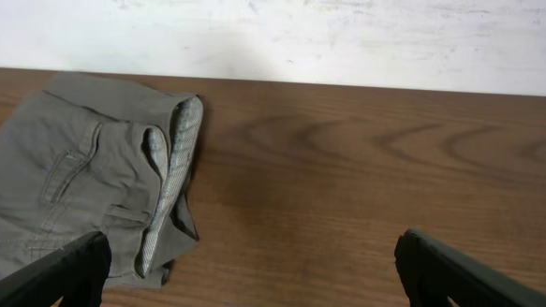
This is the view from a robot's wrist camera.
tcp to the khaki garment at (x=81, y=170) along the approach axis, how far
Give it in centimetres. approx. 23.8 centimeters
Quick one: is the khaki garment leftward of the tool tip? yep
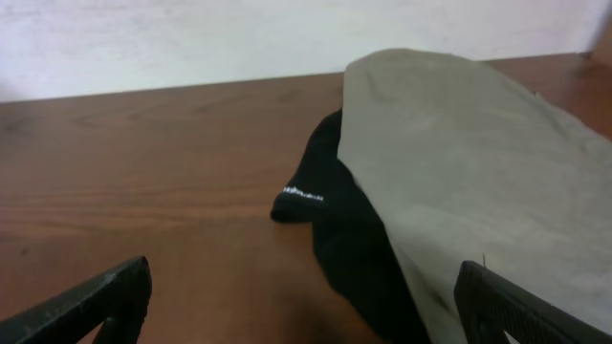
tcp to the khaki garment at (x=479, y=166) along the approach axis, how far
Give it in centimetres. approx. 17.1 centimeters
Quick one: is the khaki garment leftward of the tool tip? nope
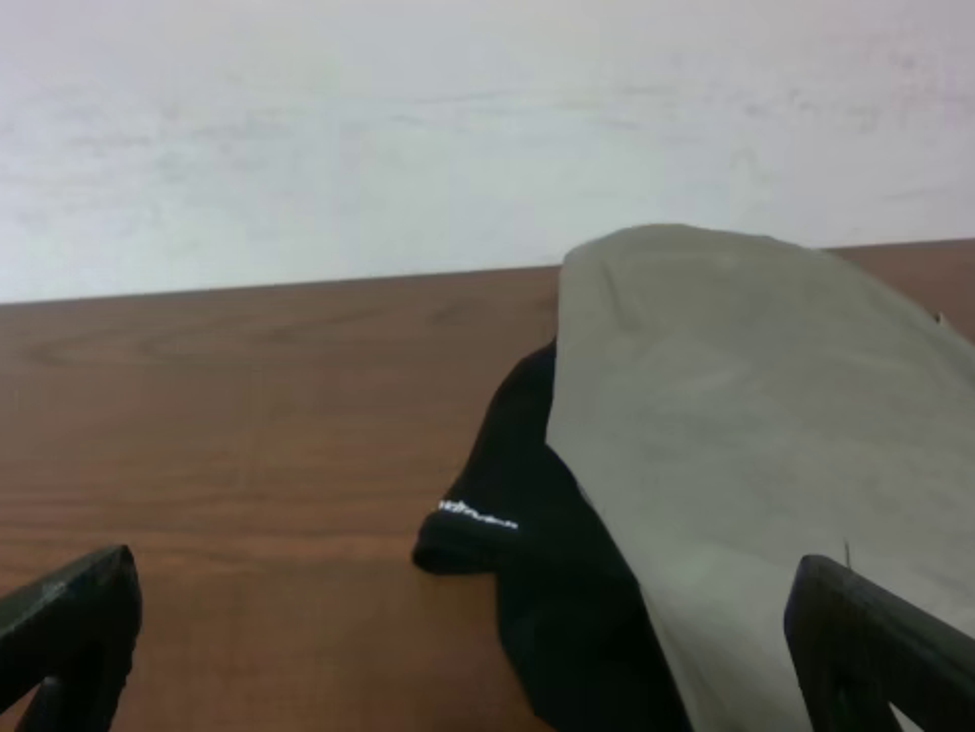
tcp to the khaki garment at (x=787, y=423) along the approach axis, how far
Give it in centimetres. approx. 20.3 centimeters
Quick one: is the khaki garment leftward of the tool tip? nope
